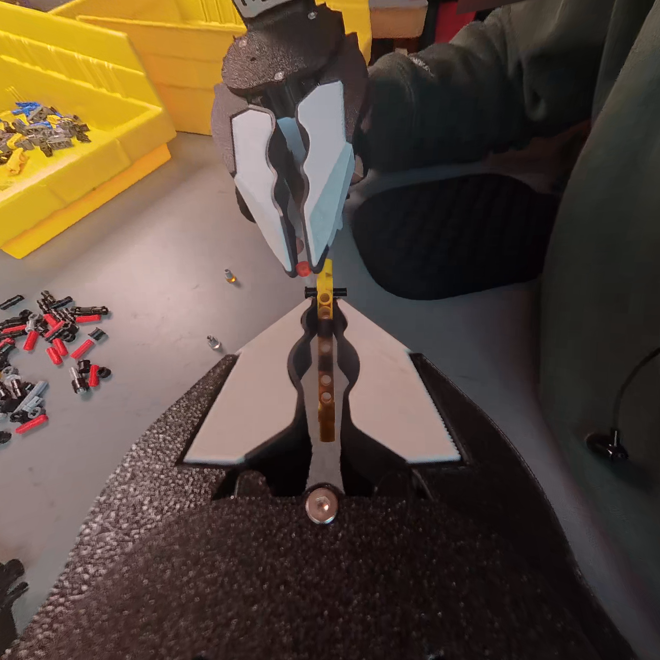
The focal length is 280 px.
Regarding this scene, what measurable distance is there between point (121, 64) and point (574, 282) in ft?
1.413

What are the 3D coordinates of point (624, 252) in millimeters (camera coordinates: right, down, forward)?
(161, -43, 152)

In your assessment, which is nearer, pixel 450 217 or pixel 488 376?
pixel 488 376

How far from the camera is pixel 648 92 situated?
14.2 cm

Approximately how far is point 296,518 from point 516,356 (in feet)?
0.688

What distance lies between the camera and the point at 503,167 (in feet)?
1.016

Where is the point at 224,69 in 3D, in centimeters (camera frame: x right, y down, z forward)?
(-6.2, -15.3, 16.3)

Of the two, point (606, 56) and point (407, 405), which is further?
point (606, 56)

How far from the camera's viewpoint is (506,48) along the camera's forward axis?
25.0 centimetres

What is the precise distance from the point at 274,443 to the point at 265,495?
0.012m

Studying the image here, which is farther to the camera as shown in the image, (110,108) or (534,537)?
(110,108)

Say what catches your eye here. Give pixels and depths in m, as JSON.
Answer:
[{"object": "grey tabletop", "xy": [161, 285], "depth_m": 0.238}, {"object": "red pin", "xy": [303, 268], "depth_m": 0.136}, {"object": "yellow beam", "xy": [326, 357], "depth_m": 0.129}]

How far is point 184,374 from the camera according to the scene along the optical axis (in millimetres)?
198

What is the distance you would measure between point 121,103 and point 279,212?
0.323 m

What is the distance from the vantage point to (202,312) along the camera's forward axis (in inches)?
8.83

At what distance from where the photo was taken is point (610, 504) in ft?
0.475

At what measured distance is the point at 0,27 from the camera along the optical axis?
31.1 centimetres

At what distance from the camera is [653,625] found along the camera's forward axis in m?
0.133
